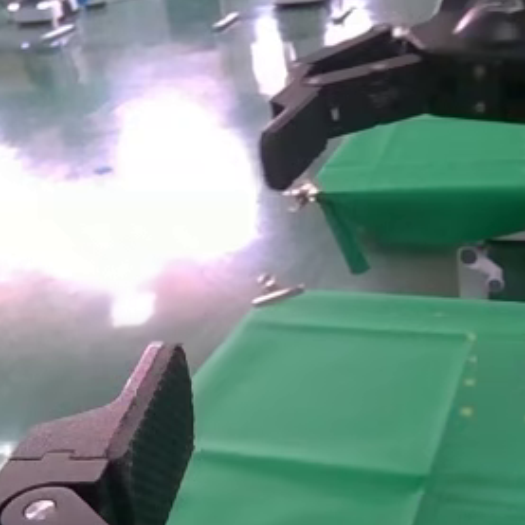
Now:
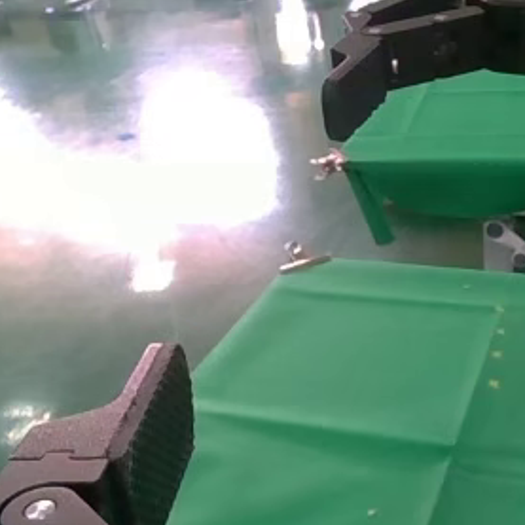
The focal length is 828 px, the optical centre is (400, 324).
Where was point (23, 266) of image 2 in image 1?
[0, 302]
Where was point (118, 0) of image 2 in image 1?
[94, 35]
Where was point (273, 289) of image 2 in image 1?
[247, 322]
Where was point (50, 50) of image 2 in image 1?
[26, 85]
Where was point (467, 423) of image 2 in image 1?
[440, 452]
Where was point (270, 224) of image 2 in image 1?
[249, 254]
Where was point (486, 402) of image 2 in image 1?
[459, 430]
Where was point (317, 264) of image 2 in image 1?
[290, 296]
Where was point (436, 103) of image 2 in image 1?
[408, 132]
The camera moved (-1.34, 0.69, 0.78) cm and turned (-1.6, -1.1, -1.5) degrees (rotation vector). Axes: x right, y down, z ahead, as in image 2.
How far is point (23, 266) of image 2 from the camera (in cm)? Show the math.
In image 1: (0, 302)
Lens distortion: small
Corrected for the turn = (0, 302) rotated by (1.6, 1.1, 1.5) degrees = (20, 269)
Parallax in x = 20 - 23 = -3 px, too small to triangulate
Depth by eye ≈ 242.0 cm
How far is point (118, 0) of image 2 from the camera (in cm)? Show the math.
In image 1: (94, 35)
Lens distortion: small
Corrected for the turn = (94, 35) rotated by (1.6, 1.1, 1.5) degrees = (117, 3)
Parallax in y = 3 - 0 = 3 px, too small to triangulate
Depth by eye ≈ 514.8 cm
